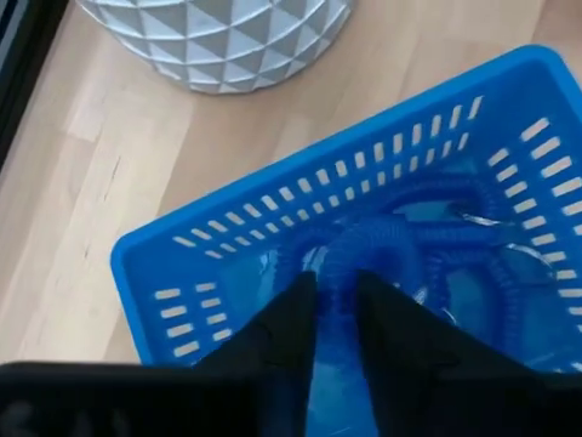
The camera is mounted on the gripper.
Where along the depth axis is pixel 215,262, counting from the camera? ~172 millimeters.
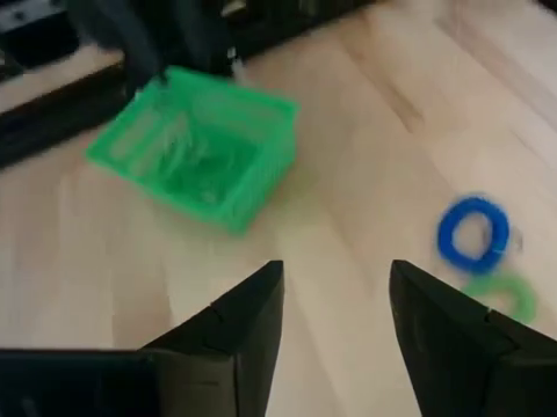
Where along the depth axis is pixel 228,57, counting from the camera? ~402 millimeters.
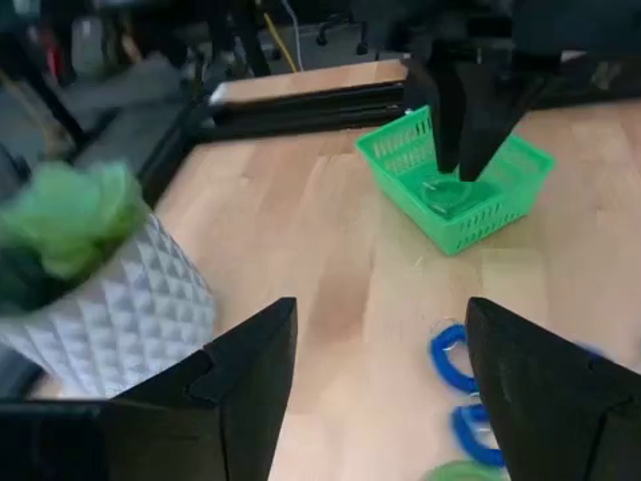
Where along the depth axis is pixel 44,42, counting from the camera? ~3609 millimeters.
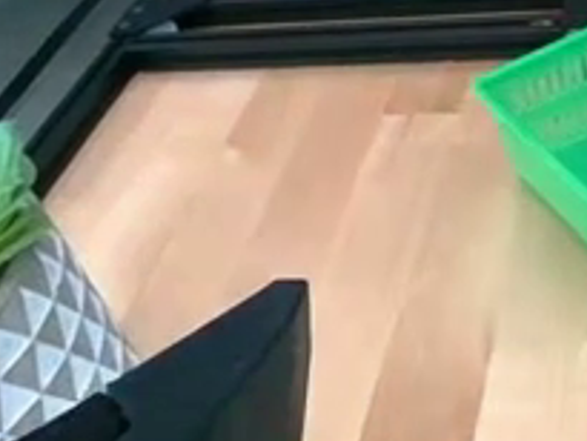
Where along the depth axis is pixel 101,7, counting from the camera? ~2754 millimeters.
